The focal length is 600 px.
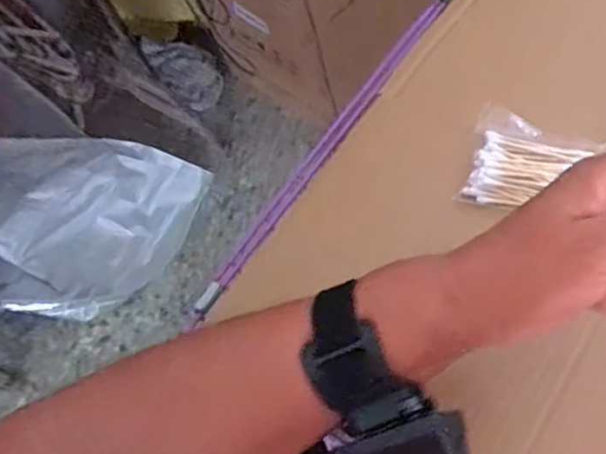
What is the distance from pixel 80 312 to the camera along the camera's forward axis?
3.378 feet

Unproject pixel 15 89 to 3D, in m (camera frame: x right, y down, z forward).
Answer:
(-0.423, -0.201, 1.131)

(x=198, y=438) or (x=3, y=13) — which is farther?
(x=3, y=13)

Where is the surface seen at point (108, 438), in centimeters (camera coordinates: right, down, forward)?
(-7.8, 9.2, 27.3)

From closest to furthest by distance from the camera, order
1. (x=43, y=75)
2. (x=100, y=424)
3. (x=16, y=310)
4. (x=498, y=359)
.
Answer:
1. (x=100, y=424)
2. (x=498, y=359)
3. (x=16, y=310)
4. (x=43, y=75)

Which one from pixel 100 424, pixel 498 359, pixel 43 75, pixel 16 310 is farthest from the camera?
pixel 43 75

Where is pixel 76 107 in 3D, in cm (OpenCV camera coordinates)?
(-33.7, -17.9, 112.7)

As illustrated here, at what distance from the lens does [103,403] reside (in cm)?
28.2

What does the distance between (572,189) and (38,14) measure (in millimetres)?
937

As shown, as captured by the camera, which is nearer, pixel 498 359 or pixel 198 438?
pixel 198 438

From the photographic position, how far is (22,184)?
1.041 m

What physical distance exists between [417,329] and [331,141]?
0.727 ft

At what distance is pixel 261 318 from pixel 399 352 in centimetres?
7.4

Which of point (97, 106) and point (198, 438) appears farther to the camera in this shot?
point (97, 106)

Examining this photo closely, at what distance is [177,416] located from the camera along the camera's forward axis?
0.283 meters

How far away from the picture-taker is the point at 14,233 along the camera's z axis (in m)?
1.005

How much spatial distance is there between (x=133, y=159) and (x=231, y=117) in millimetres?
187

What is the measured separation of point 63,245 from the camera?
3.415ft

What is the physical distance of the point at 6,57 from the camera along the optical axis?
1081 mm

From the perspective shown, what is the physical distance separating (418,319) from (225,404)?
0.329 ft

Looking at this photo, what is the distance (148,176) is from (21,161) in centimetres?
17.0

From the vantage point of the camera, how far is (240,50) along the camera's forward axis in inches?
39.69

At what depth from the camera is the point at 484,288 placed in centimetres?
24.8
